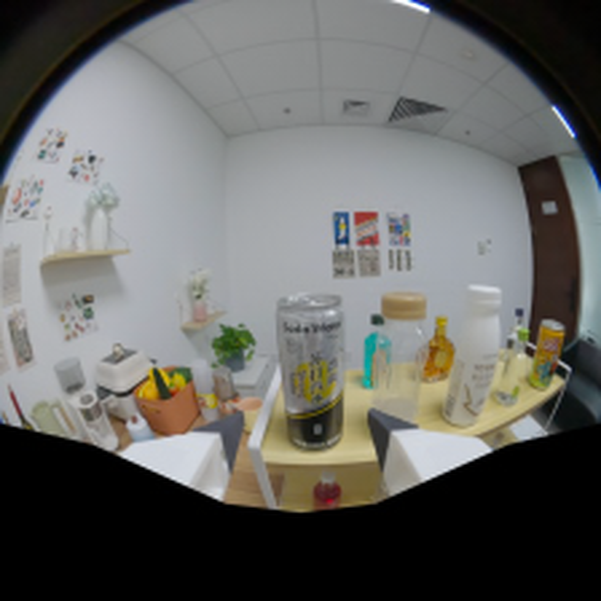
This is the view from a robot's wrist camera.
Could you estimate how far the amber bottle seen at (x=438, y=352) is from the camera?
Roughly 28.1 cm.

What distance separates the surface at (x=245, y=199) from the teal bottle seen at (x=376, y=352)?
Just about 205.7 cm.

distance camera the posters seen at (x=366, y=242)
190.0 cm.

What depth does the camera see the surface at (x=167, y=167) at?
Approximately 101.9 cm.

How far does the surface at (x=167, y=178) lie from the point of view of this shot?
Around 104.4 cm.

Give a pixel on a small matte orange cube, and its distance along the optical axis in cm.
The camera can't see the small matte orange cube from here.

